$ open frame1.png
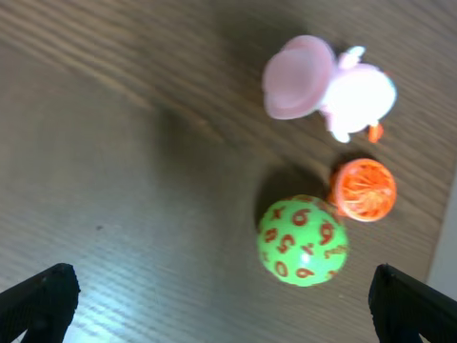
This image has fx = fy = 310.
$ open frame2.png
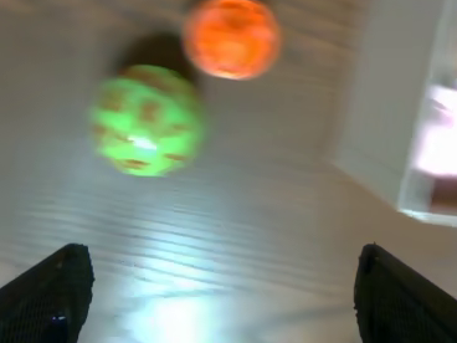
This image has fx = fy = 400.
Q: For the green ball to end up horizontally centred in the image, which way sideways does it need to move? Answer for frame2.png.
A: Right
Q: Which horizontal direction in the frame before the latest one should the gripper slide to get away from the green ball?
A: Left
